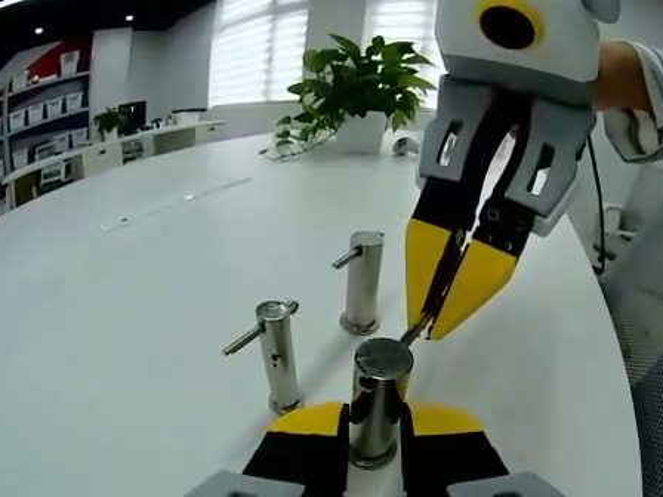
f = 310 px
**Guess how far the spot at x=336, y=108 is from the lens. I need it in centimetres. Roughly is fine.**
77 cm

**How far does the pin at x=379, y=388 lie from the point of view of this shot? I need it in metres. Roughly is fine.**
0.09 m

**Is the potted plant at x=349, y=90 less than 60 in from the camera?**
Yep

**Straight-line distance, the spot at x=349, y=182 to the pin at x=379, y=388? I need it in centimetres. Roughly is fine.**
49 cm

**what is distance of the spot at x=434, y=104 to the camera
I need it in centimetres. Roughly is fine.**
218 cm

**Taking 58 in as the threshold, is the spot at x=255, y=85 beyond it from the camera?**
Yep

